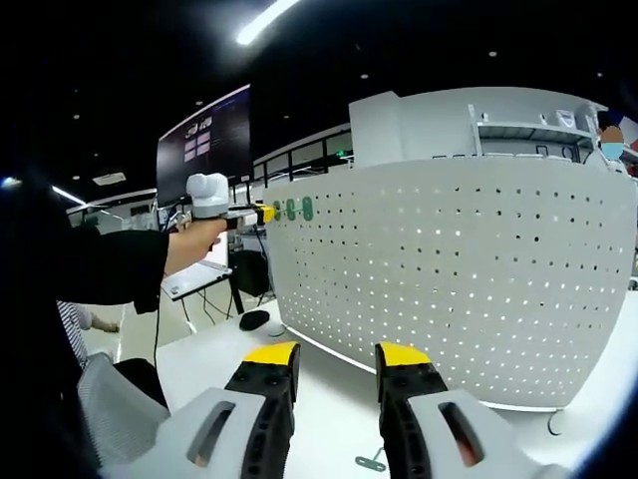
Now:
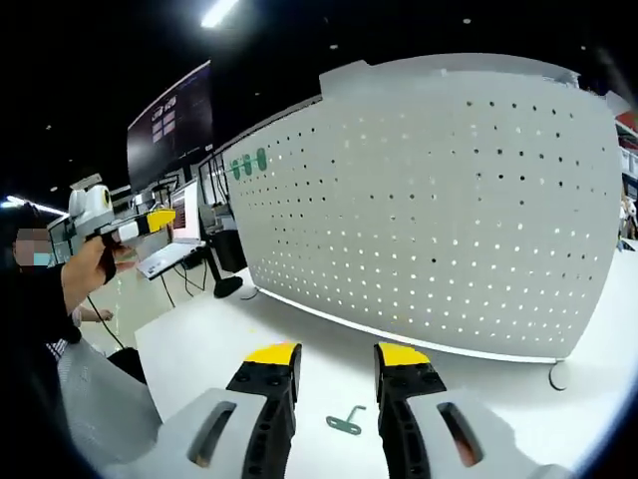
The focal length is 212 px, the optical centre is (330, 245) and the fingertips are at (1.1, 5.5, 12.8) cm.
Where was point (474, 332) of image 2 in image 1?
[479, 374]
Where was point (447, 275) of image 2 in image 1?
[461, 323]
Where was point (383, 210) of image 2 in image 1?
[410, 260]
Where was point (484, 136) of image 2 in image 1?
[506, 201]
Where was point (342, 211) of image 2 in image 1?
[373, 258]
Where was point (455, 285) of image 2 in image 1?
[467, 332]
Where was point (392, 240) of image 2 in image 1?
[415, 288]
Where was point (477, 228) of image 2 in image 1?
[491, 283]
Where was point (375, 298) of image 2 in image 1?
[394, 339]
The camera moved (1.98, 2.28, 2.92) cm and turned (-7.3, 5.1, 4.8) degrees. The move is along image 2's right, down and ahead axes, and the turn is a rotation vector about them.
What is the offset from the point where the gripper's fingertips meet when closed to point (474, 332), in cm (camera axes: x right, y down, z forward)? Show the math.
In image 1: (479, 374)
Lens distortion: too large to triangulate
Estimated depth: about 22.5 cm
Right of the camera: about 19.8 cm
Down from the camera: about 12.1 cm
Offset = (right, down, depth) - fingertips = (19.8, 12.1, 22.5) - (1.1, 5.5, 12.8) = (18.7, 6.6, 9.7) cm
Between the fingers? no
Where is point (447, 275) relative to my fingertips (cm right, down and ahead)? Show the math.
In image 1: (461, 323)
Lens distortion: too large to triangulate
Estimated depth: about 22.8 cm
Right of the camera: about 14.2 cm
Down from the camera: about 3.7 cm
Offset = (right, down, depth) - fingertips = (14.2, 3.7, 22.8) - (1.1, 5.5, 12.8) = (13.1, -1.8, 10.0) cm
Between the fingers? no
